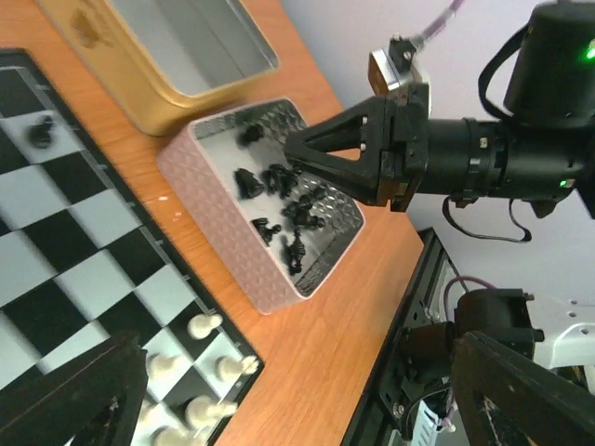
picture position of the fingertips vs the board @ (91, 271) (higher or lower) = lower
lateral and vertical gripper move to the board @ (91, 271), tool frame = 5 inches left, 2 inches down
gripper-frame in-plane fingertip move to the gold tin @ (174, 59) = 5 inches left, 3 inches up
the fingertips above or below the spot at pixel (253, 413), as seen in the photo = above
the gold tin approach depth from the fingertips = 13 inches
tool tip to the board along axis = 4 inches
